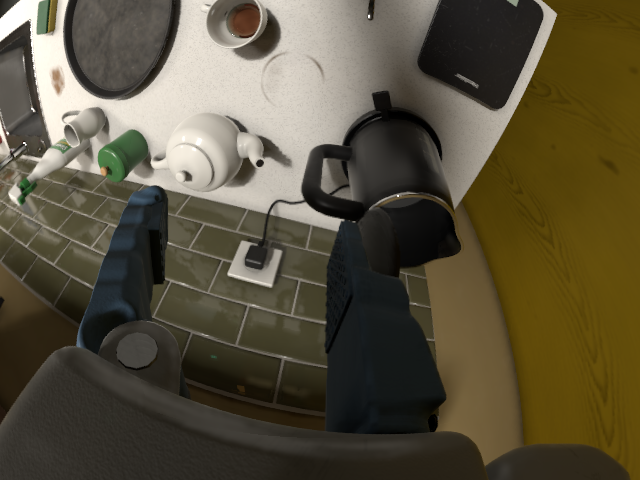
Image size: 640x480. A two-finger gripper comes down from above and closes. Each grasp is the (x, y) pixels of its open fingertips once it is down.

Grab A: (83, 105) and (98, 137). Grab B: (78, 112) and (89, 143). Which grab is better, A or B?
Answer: B

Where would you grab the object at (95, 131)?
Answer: [[76, 112], [90, 140]]

